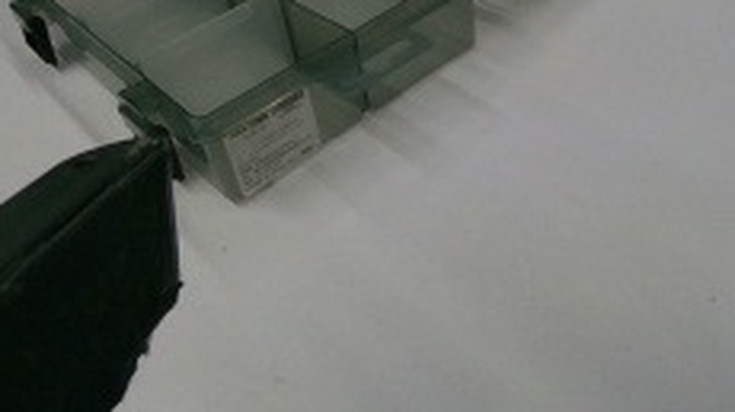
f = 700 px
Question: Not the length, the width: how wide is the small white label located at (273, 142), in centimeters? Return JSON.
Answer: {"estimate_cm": 3.2}

